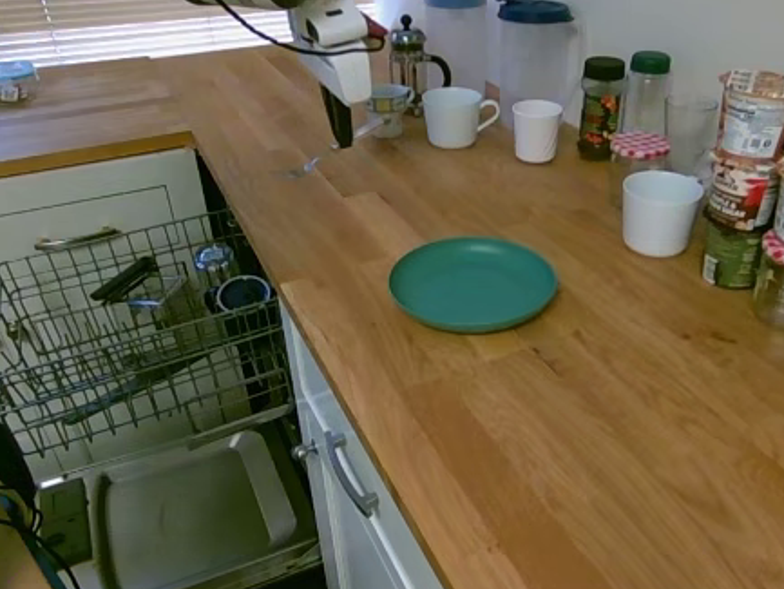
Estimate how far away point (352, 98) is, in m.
0.90
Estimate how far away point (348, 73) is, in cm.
88.2
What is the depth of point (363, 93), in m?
0.90
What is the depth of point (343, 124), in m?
1.01
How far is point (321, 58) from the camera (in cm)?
93.3
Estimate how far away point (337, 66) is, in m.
0.87
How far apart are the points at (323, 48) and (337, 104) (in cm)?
11.4
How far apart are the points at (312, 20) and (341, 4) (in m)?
0.05
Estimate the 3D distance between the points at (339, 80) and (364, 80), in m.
0.03
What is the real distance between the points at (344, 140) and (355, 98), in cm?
13.4
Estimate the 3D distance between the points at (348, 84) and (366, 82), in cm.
2.4
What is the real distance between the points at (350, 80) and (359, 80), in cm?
1.2
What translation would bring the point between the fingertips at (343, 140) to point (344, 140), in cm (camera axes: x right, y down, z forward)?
0.5, 0.2, -1.1
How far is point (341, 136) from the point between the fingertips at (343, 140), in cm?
1.9
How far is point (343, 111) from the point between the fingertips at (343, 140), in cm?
5.7
